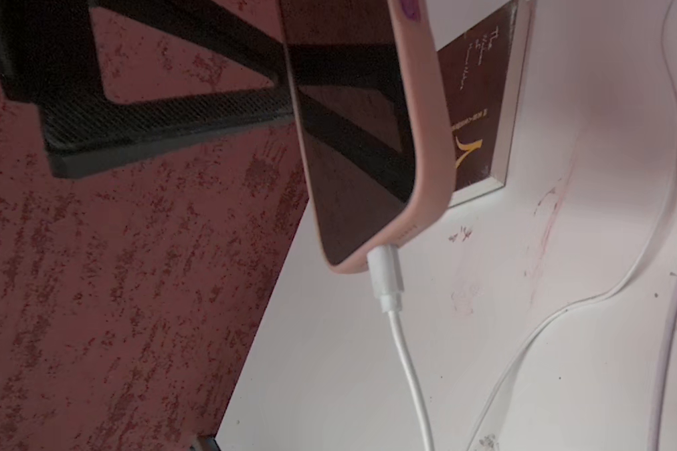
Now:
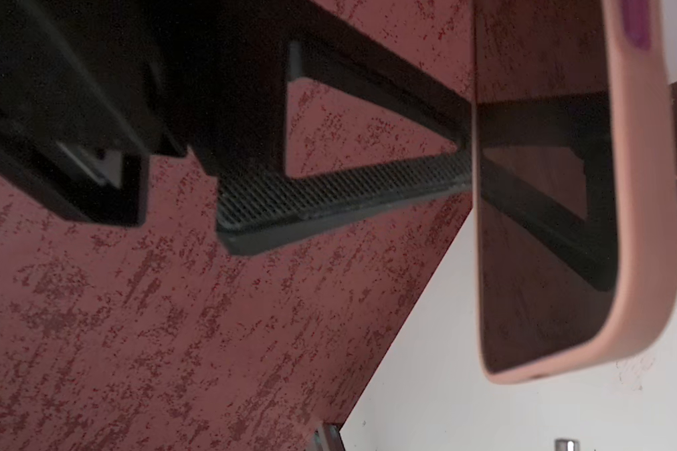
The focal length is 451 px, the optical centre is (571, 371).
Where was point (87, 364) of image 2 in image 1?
out of view
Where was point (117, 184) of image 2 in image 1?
moved
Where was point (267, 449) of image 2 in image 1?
out of view
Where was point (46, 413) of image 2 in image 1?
out of view
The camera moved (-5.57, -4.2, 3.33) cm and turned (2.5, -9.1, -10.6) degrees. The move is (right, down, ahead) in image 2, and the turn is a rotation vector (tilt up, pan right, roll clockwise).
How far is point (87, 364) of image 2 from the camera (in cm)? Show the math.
In image 1: out of view, so can't triangulate
Depth by eye: about 46.8 cm
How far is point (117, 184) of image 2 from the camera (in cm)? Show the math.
In image 1: it moved, so can't triangulate
Depth by eye: about 10.2 cm
